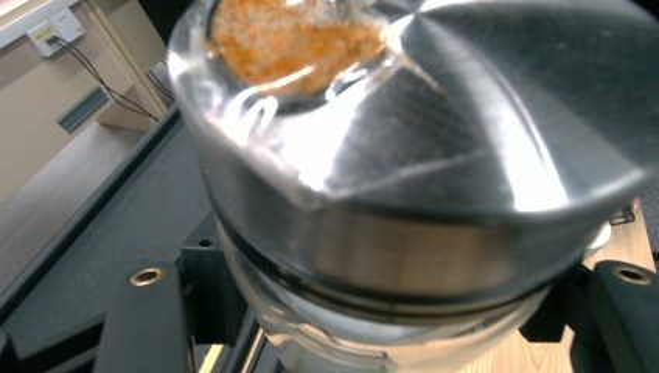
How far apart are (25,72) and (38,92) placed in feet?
0.214

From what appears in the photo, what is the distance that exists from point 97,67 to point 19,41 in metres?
0.203

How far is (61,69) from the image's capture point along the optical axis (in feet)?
3.509

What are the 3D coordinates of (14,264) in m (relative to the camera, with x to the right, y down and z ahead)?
(-1.243, 0.308, 1.323)

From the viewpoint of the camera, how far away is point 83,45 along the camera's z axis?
1082 millimetres

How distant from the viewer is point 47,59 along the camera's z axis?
1031 millimetres

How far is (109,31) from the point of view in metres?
1.097

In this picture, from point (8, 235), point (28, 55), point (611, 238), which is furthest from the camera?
point (8, 235)

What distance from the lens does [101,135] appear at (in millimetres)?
1753

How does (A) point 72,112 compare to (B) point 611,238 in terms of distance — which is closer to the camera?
(B) point 611,238

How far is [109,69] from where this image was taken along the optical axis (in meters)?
1.175

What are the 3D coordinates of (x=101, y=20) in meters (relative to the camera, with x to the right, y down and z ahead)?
(-0.725, -0.528, 1.064)

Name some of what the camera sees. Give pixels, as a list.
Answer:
- steel-lidded jar [435,177]

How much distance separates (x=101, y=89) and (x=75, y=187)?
617 millimetres

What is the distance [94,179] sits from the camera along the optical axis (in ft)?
5.125

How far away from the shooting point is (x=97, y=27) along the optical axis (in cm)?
106.4

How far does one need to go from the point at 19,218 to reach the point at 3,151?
0.587m

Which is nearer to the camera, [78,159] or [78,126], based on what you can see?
[78,126]
